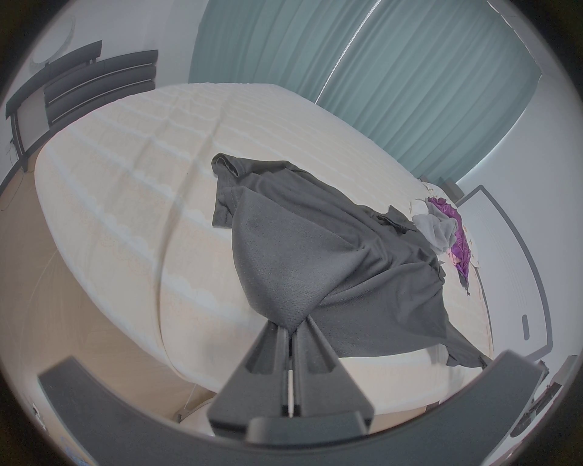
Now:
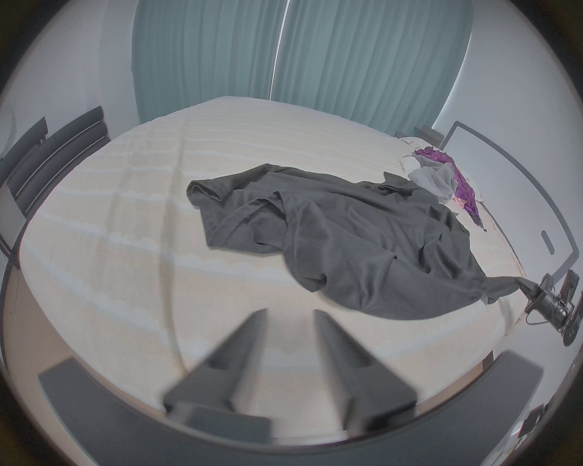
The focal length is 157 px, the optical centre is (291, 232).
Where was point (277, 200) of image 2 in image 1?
[283, 193]
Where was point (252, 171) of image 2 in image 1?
[273, 163]
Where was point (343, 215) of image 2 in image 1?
[334, 226]
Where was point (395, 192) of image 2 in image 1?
[392, 225]
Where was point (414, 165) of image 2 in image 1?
[422, 210]
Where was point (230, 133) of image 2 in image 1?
[266, 122]
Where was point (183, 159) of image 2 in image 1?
[218, 131]
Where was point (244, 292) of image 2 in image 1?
[230, 254]
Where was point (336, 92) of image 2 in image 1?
[378, 118]
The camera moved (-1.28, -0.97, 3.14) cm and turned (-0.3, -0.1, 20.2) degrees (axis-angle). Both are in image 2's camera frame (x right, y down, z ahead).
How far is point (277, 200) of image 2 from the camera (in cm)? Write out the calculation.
Match in image 1: (283, 193)
Lens distortion: small
Without the rotation = (283, 193) rotated by (0.3, 0.1, -20.2) degrees = (270, 197)
Parallax in x = 270 - 277 = -7 px, too small to triangulate
Estimated depth ~ 19.5 cm
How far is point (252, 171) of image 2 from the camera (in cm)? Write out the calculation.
Match in image 1: (273, 163)
Lens distortion: small
Without the rotation = (273, 163) rotated by (0.3, 0.1, -20.2) degrees = (250, 172)
Parallax in x = 250 - 252 = -2 px, too small to triangulate
Estimated depth ~ 23.3 cm
